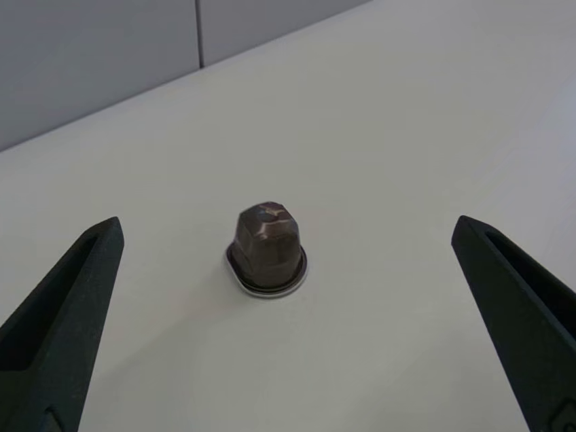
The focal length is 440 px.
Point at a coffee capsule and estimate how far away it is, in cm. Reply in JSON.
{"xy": [268, 247], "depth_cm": 16.6}
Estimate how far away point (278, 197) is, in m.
0.230
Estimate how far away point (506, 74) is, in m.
0.318
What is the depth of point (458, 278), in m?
0.195
